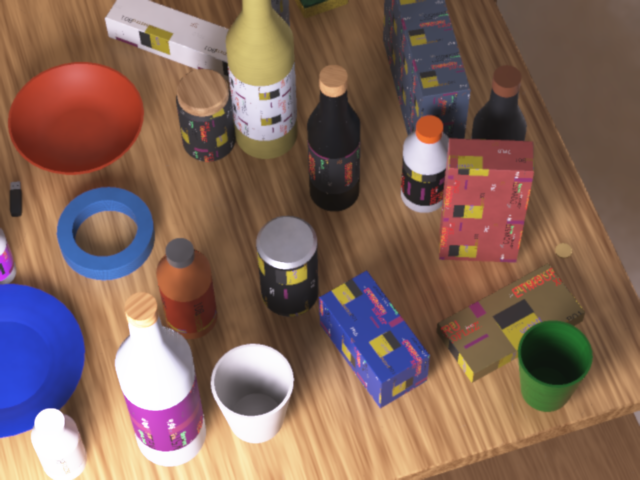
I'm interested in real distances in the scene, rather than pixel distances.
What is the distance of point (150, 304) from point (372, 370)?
0.32 meters

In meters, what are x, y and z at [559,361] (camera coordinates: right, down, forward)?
(0.264, 0.134, 1.738)

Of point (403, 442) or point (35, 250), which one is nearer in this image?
point (403, 442)

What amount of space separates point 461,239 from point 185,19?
1.512ft

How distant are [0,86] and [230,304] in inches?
16.79

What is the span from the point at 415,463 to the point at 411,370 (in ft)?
0.33

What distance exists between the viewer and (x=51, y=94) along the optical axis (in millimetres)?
1934

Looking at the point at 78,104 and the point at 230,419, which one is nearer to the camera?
the point at 230,419

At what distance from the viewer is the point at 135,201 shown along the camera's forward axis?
1.85 meters

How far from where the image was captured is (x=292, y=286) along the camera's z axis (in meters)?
1.73

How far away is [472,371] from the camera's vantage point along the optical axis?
1731 millimetres

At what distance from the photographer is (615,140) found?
2287 millimetres

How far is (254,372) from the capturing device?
1.71 meters

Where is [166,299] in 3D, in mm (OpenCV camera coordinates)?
(-167, 65, 1714)

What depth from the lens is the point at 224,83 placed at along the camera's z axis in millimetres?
1821

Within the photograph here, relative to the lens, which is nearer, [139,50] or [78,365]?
[78,365]

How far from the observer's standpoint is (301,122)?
192.7cm
